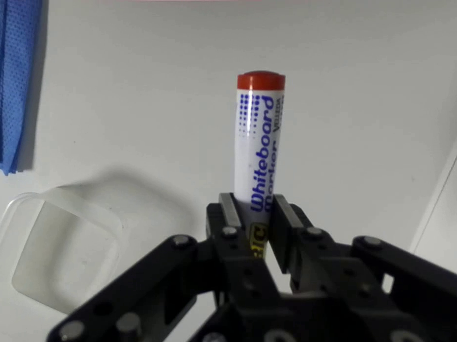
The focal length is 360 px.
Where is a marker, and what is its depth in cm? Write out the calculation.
Pixel: (259, 84)
Edges: (235, 162), (276, 165)
Size in the image = √((276 − 235)² + (165 − 162)²) = 41 px
Real size ≈ 1.7 cm
Depth = focal length × real size ÷ size in the image = 360 × 1.7 ÷ 41 = 14.9 cm
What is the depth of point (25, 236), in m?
0.373
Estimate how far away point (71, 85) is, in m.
0.322
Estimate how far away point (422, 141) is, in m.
0.323
